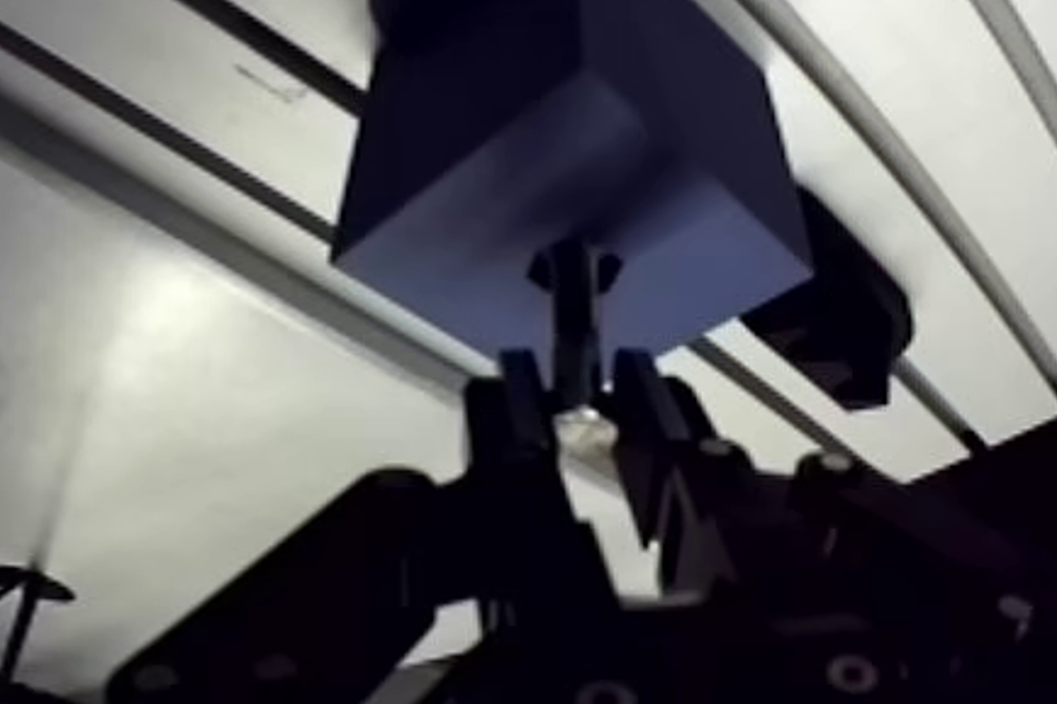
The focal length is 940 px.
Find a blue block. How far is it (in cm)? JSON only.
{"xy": [566, 98], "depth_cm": 15.9}
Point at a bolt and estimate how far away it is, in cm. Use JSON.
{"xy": [575, 327], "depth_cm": 18.0}
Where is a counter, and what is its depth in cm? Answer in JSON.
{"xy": [62, 315], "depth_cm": 33.0}
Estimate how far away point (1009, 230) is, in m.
0.259
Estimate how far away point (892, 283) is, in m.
0.285
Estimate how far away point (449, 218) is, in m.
0.185
